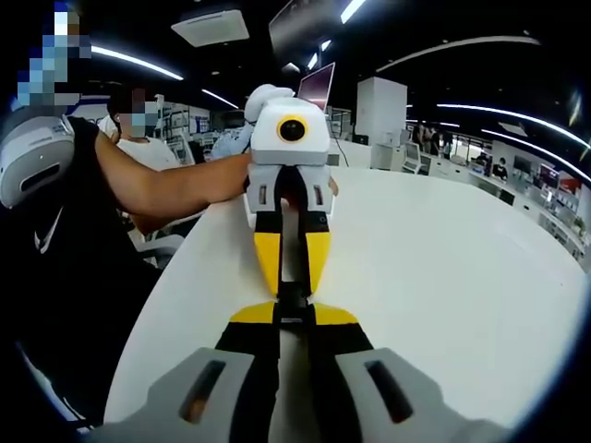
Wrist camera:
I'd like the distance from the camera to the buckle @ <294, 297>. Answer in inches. approx. 5.4 inches
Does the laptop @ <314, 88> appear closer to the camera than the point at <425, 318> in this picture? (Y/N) N
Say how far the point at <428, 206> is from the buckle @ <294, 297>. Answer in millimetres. approx. 364 millimetres
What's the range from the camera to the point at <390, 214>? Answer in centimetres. approx. 29.6 centimetres
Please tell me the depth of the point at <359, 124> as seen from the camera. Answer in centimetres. approx. 476.2 centimetres
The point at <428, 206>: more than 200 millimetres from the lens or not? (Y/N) Y
